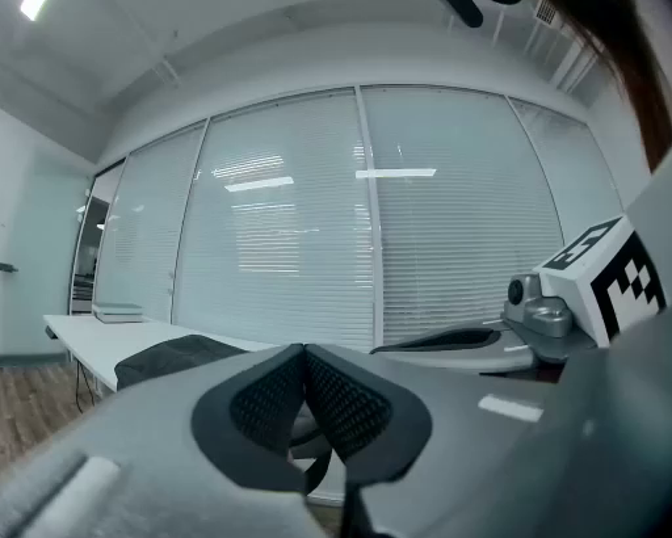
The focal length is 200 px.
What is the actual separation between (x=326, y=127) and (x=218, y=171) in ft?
2.396

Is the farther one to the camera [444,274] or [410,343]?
[444,274]

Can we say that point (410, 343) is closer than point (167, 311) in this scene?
Yes

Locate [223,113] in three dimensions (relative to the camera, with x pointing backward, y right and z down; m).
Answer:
(-1.078, -0.818, -1.180)

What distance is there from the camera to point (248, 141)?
1.040 m

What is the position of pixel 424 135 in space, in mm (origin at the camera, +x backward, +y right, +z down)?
(-960, 531, -740)

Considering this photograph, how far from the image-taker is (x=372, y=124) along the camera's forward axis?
0.991m

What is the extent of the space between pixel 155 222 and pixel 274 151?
982mm

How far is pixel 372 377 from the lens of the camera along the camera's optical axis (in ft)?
0.253

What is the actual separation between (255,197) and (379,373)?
3.583 ft

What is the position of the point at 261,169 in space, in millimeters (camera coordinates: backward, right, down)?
(-995, -416, -570)

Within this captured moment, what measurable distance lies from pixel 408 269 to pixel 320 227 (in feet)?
1.462

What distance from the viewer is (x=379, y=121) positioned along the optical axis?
0.990 meters

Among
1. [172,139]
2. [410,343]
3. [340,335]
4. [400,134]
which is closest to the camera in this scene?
[410,343]

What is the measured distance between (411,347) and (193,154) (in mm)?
1670

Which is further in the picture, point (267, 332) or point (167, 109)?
point (167, 109)

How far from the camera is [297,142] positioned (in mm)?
1007

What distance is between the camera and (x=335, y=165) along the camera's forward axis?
0.966 m

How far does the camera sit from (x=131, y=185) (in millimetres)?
1114

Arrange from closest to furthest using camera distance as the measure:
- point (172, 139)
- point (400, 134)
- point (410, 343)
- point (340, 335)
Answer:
point (410, 343)
point (340, 335)
point (400, 134)
point (172, 139)

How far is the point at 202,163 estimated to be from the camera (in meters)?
1.044

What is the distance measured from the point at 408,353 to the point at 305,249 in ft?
2.722

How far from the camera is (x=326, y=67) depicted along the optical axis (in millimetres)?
1068
